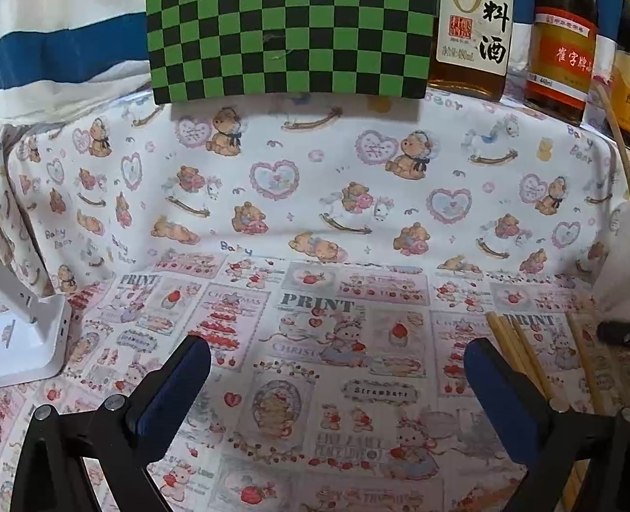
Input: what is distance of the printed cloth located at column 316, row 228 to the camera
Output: Along the camera's viewing axis, the printed cloth located at column 316, row 228 is 9.3 in out.
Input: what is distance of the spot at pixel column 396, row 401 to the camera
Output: Along the camera's viewing axis, the spot at pixel column 396, row 401 is 6.1 in out.
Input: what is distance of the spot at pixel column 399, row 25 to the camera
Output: Along the camera's viewing axis, the spot at pixel column 399, row 25 is 4.8 in out.
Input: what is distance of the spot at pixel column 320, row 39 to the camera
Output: Along the camera's viewing axis, the spot at pixel column 320, row 39 is 5.2 in out.
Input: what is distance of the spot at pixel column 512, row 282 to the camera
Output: Along the camera's viewing axis, the spot at pixel column 512, row 282 is 9.1 in out.
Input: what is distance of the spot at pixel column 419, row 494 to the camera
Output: Along the camera's viewing axis, the spot at pixel column 419, row 494 is 4.3 in out.
